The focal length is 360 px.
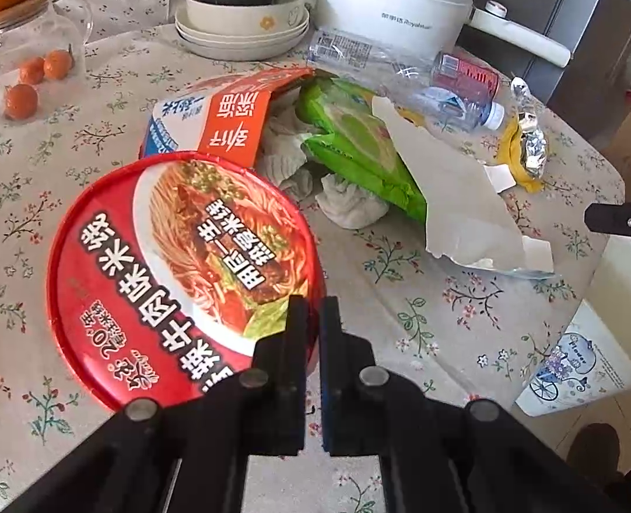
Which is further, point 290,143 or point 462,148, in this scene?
point 462,148

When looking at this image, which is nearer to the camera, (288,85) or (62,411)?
(62,411)

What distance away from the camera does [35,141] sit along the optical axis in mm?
261

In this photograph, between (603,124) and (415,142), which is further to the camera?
(603,124)

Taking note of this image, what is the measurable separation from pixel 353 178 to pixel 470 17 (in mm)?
408

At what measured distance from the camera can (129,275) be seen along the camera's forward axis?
0.139 m

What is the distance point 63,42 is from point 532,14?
777mm

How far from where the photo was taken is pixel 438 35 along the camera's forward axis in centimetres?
37.7

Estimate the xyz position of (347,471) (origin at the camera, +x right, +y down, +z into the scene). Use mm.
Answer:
(18, 121, 175)

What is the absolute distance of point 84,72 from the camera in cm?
33.4

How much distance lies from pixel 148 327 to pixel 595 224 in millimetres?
256

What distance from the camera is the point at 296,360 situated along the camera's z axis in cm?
9.0

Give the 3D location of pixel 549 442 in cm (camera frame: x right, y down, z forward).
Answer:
(41.8, 35.0, 48.3)

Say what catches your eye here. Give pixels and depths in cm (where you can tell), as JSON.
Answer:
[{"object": "glass jar", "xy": [27, 51]}, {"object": "table", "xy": [444, 316], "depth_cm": 23.9}]

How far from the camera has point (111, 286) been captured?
0.449 ft

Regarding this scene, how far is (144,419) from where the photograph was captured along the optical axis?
0.065 meters

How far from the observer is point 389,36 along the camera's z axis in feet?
1.238

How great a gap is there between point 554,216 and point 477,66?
0.215 metres
